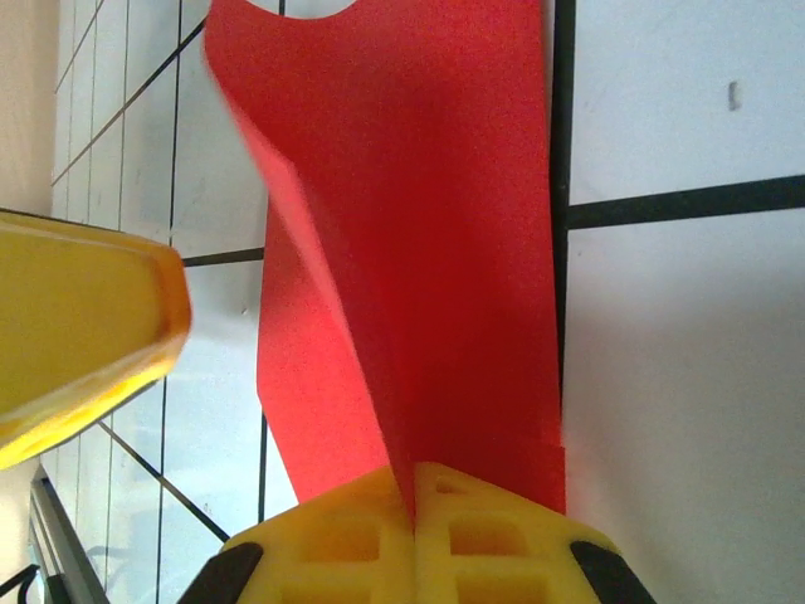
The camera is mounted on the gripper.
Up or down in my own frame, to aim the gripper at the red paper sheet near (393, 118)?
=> up
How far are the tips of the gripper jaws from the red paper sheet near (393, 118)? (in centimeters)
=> 7.5 centimeters
